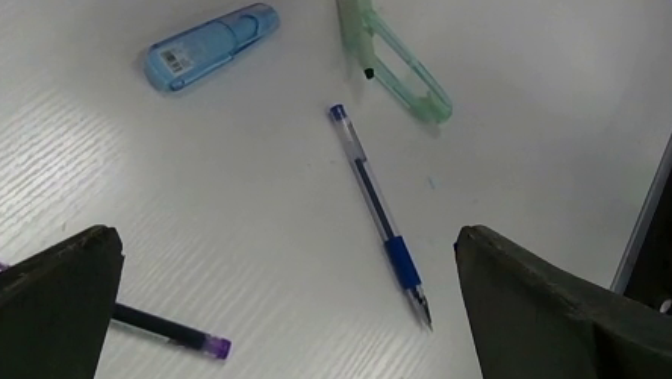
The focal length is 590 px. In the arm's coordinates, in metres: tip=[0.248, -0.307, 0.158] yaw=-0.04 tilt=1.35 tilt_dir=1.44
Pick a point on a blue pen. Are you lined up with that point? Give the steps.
Blue pen: at (394, 246)
Spot straight below the gripper: (179, 334)
Gap right in the image ≈ 0.115 m
Gap up in the image ≈ 0.056 m
Image right, in the arm's axes = (cos(yaw), sin(yaw)) = (cos(-0.04), sin(-0.04)) = (0.999, -0.040)
Image up, in the arm's axes = (-sin(yaw), cos(yaw)) = (0.040, 0.999)
Move = gap right * image right + gap up * image up = 0.115 * (0.999, -0.040) + 0.056 * (0.040, 0.999) = (0.117, 0.051) m
New position = tip + move = (0.248, -0.307) + (0.117, 0.051) = (0.365, -0.256) m
Distance to move = sqrt(0.117^2 + 0.051^2) = 0.128 m
Lined up (within 0.02 m)? 0.128 >= 0.02, so no
